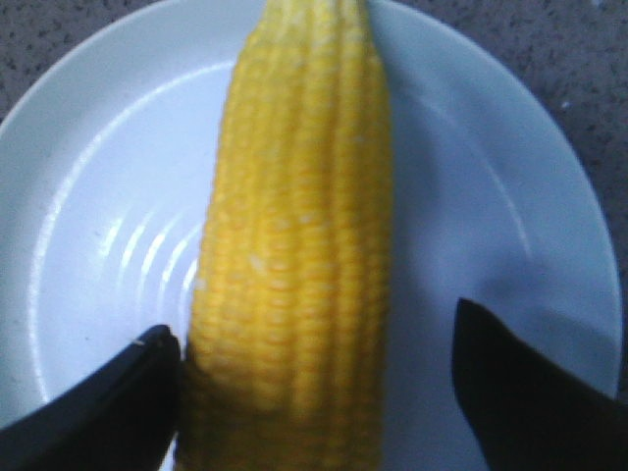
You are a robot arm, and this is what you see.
Query: Which of point (53, 430) and point (506, 193) is at the front, depth-wise? Format: JSON
Result: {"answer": "point (53, 430)"}
Query: Depth estimate for point (624, 271), please. In mm, please. Format: JSON
Result: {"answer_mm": 144}
Query: At what distance from the camera does point (141, 72) appear in mm? Format: JSON
Result: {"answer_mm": 142}
Query: Depth check: which is nearer the camera, point (246, 138) or point (35, 408)? Format: JSON
Result: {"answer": "point (246, 138)"}
Query: How far into the scene is point (353, 370), counting from the camera in mm? Format: JSON
Result: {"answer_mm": 105}
Query: What's the as-the-crow-flies distance from point (506, 193) to point (353, 370) in mm? Format: JSON
Result: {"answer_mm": 69}
